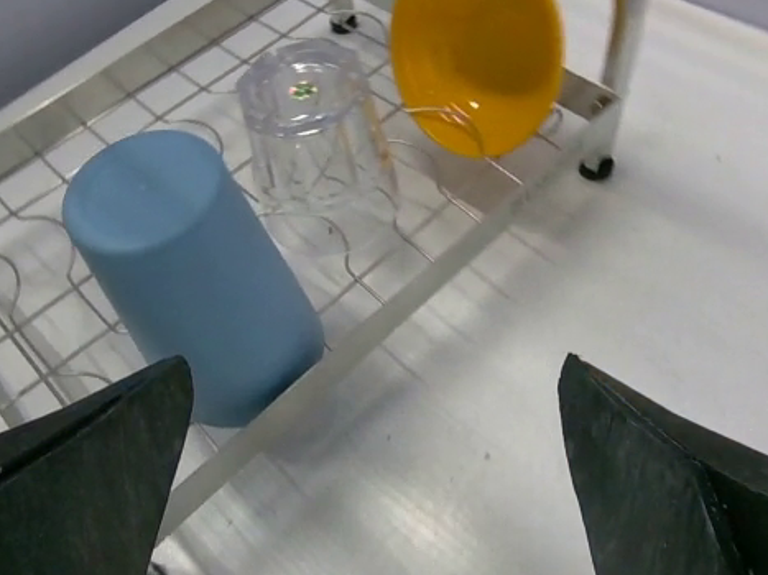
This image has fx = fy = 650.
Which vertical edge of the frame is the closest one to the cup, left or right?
left
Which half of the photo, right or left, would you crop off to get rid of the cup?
left
